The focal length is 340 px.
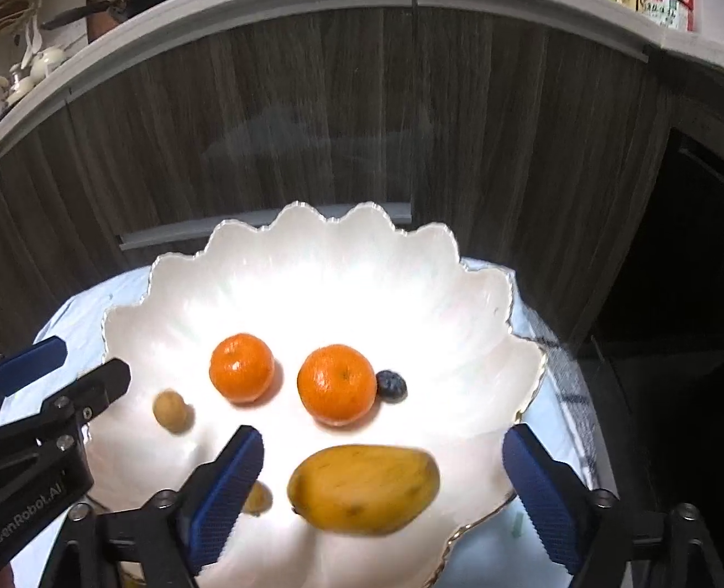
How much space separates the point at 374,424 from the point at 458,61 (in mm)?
441

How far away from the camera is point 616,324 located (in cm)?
52.6

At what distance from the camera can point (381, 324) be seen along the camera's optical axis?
255mm

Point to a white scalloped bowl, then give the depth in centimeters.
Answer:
[334,263], 27.8 centimeters

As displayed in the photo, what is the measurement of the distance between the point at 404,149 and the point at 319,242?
26.5cm

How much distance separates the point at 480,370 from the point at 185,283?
9.12 inches

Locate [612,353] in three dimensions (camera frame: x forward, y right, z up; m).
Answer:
(0.538, 0.495, -0.105)

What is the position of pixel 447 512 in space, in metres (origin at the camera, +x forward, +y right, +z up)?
(0.127, 0.038, -0.097)

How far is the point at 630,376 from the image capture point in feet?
1.549

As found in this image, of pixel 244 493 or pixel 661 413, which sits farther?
pixel 661 413

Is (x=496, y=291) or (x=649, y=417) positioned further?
(x=649, y=417)

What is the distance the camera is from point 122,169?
0.473 meters

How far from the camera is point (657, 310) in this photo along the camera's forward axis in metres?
0.403

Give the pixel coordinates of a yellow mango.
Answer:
[364,488]

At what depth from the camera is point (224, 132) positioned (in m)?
0.447

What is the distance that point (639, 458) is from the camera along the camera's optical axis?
0.405 metres

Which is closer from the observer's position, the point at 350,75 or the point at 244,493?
the point at 244,493

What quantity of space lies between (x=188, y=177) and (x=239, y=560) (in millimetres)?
543

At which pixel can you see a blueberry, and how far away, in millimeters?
[392,384], 206 millimeters

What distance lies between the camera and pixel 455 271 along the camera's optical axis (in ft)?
0.744
